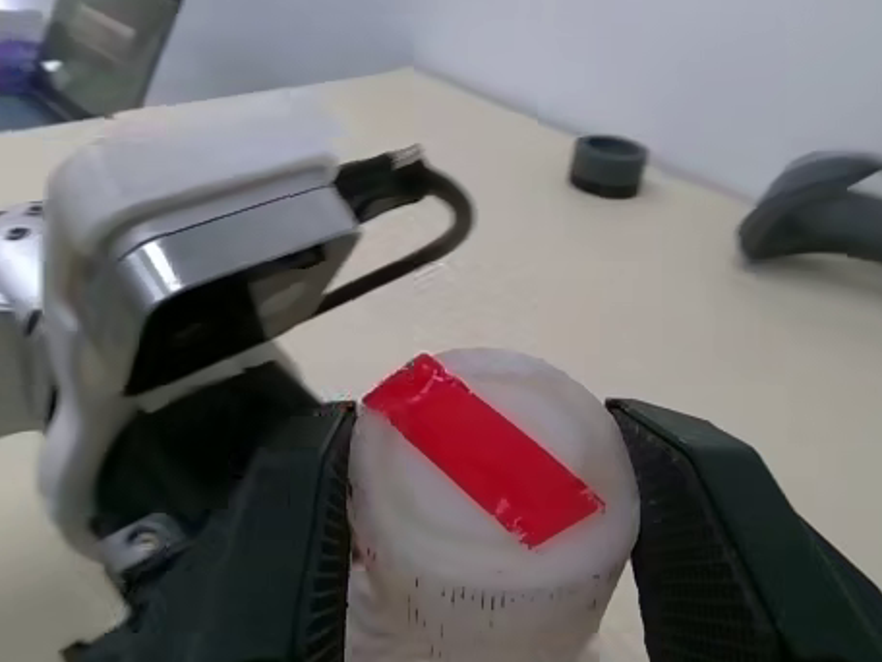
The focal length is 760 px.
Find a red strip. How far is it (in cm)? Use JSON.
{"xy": [536, 498], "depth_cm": 8.7}
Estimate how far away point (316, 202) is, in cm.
13.2
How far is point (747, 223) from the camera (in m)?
0.537
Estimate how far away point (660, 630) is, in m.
0.082
